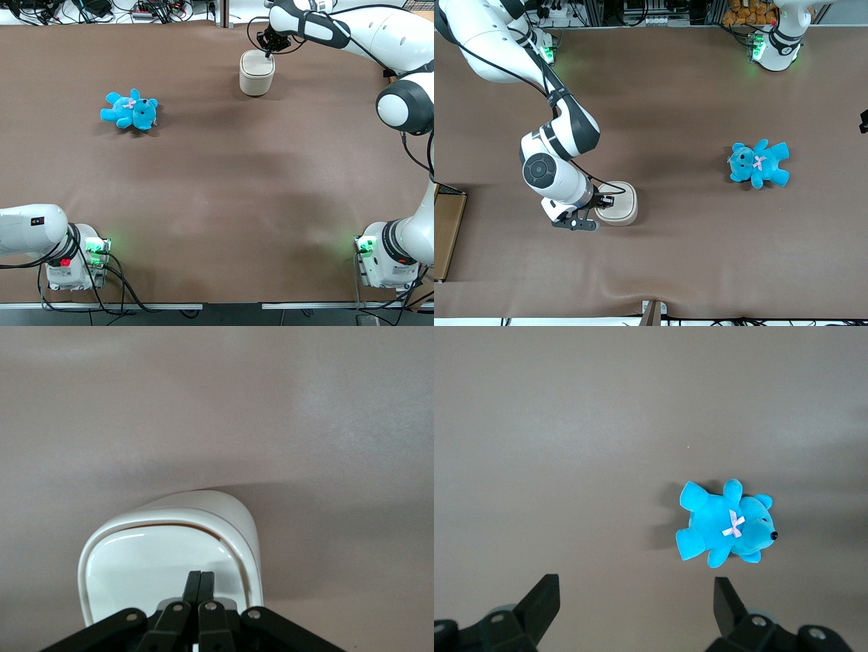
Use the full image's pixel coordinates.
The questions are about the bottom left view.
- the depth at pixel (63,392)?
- 11.4 in.
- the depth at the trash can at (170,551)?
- 6.2 in.
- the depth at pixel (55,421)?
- 11.7 in.
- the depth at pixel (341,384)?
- 9.9 in.
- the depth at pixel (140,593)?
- 6.7 in.
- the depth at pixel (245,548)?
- 6.3 in.
